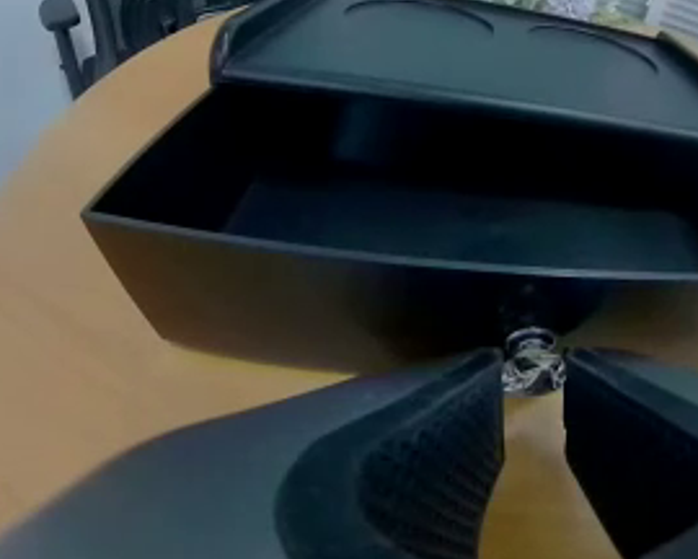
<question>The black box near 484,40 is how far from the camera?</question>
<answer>The black box near 484,40 sits about 14.9cm away.</answer>
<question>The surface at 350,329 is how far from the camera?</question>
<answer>Somewhere near 12.8cm.</answer>
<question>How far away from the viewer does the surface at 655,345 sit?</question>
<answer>Close to 10.2cm.</answer>
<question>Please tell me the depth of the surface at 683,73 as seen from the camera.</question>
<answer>Roughly 12.6cm from the viewpoint.</answer>
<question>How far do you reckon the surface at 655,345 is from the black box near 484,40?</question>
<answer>Somewhere around 14.9cm.</answer>
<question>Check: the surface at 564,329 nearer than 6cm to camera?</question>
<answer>no</answer>
